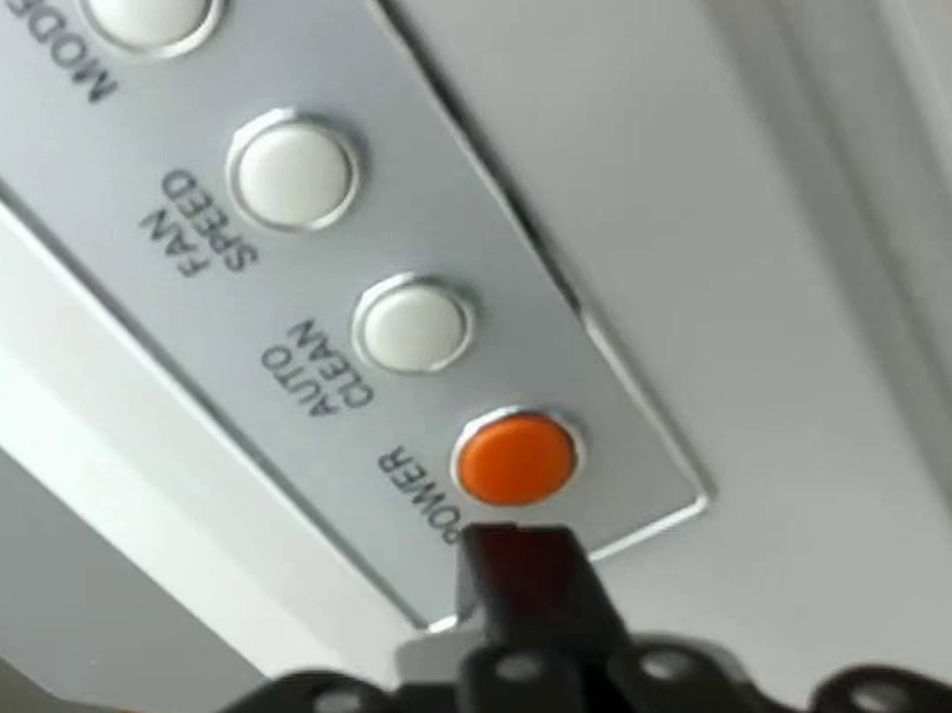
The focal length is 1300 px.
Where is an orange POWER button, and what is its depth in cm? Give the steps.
Position in the image: (515, 460)
Edge pixels: (452, 459), (582, 459)
Size in pixels = 582 − 452 = 130 px
Physical size ≈ 1.7 cm
Depth = focal length × physical size / size in pixels = 1300 × 1.7 / 130 = 17.0 cm
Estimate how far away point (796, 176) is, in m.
0.147
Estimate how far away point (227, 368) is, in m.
0.160
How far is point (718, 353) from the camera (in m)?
0.162
